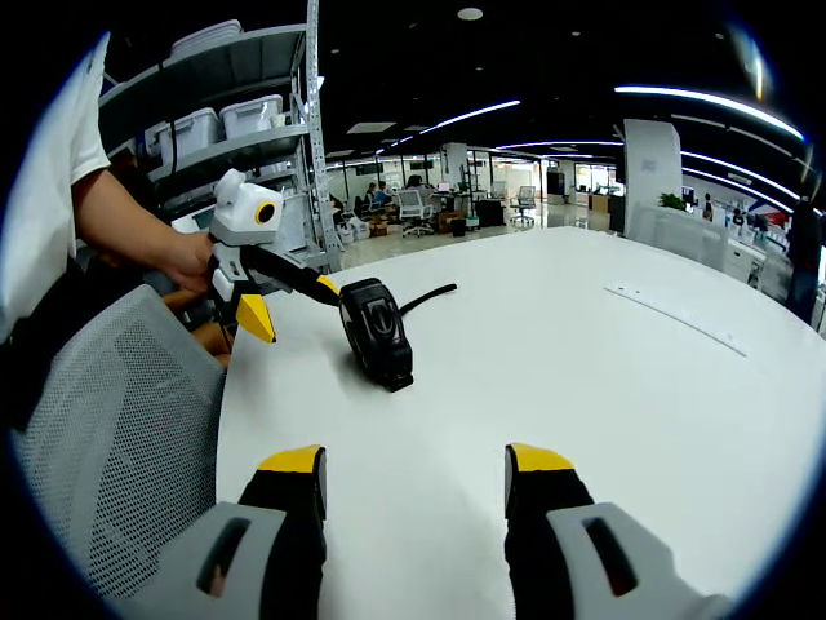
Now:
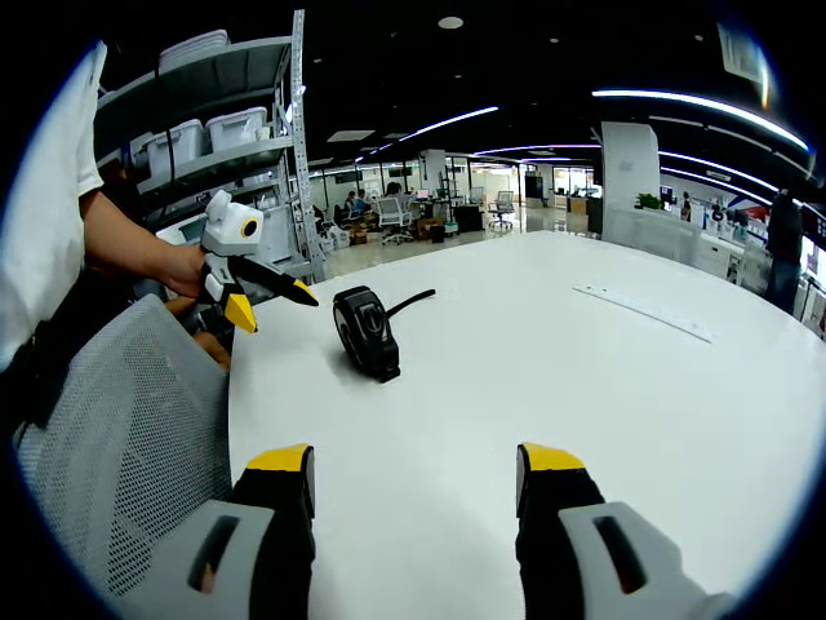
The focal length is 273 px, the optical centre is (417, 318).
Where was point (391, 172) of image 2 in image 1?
[412, 165]
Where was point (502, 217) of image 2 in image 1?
[524, 213]
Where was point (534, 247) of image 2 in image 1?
[555, 244]
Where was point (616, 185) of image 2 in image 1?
[638, 184]
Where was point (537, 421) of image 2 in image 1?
[564, 444]
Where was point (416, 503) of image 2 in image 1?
[418, 537]
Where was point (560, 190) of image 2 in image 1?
[582, 187]
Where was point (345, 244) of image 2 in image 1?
[365, 236]
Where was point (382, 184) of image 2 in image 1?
[403, 176]
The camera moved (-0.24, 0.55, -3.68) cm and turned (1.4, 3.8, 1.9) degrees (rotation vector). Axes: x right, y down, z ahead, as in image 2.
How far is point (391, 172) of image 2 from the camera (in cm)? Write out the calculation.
Match in image 1: (412, 165)
Lens distortion: too large to triangulate
Estimated depth ≈ 539.7 cm
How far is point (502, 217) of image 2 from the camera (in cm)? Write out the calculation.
Match in image 1: (524, 213)
Lens distortion: too large to triangulate
Estimated depth ≈ 515.2 cm
